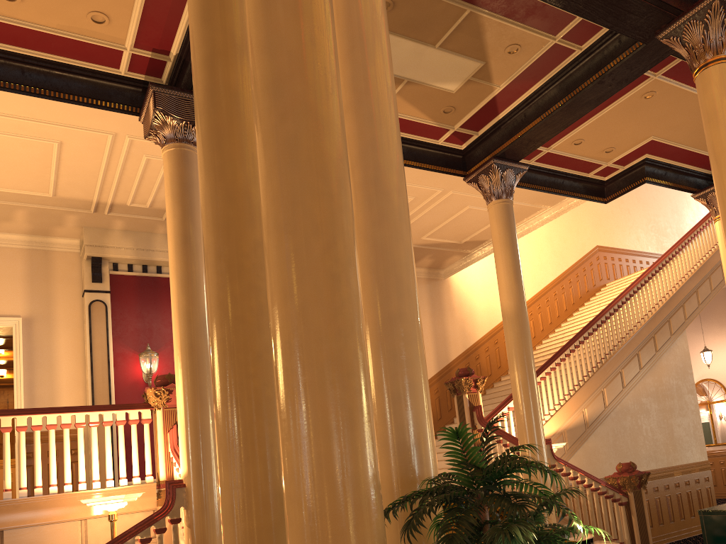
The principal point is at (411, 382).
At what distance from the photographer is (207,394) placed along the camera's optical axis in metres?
5.87

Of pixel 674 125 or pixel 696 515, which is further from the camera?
pixel 696 515

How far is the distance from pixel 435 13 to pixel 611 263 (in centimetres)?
1296

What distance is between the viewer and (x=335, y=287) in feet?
7.16

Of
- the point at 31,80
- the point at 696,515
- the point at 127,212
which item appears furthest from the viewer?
the point at 696,515

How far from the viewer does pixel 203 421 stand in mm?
5797

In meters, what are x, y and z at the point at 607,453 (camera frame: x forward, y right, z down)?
(10.71, 3.43, 1.25)

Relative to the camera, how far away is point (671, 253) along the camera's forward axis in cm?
1261

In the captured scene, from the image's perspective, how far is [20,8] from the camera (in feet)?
17.3

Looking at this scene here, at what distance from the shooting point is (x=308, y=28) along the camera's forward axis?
7.58 ft

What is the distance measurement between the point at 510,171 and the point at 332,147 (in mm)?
6687

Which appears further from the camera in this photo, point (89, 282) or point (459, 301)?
point (459, 301)

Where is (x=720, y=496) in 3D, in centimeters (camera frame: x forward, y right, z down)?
(1711, 863, 318)

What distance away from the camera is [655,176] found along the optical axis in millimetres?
9806

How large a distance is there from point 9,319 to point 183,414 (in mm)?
5661

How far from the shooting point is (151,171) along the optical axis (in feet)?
27.5

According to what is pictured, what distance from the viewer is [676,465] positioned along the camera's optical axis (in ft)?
38.2

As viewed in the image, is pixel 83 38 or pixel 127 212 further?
pixel 127 212

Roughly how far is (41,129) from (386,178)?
589 cm

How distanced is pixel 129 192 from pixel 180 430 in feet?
15.9

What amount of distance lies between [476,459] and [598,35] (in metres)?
5.73

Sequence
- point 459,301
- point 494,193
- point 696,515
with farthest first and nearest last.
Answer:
point 459,301 > point 696,515 > point 494,193

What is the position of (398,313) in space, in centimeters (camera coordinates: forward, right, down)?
(332, -8, -37)
